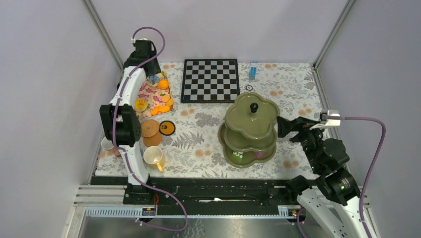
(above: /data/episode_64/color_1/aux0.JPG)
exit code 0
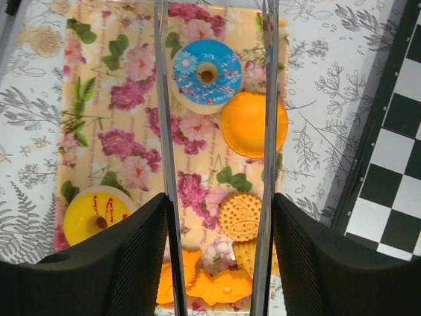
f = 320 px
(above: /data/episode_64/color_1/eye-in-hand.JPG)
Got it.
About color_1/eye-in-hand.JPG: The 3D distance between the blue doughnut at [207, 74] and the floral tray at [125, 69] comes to 86 millimetres.
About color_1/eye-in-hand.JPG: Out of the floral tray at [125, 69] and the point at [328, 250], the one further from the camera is the floral tray at [125, 69].
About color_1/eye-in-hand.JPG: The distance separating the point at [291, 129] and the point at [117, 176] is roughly 180 millimetres.
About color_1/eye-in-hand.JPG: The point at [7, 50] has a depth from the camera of 328 millimetres.
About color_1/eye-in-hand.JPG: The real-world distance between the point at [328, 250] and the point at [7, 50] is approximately 365 millimetres.
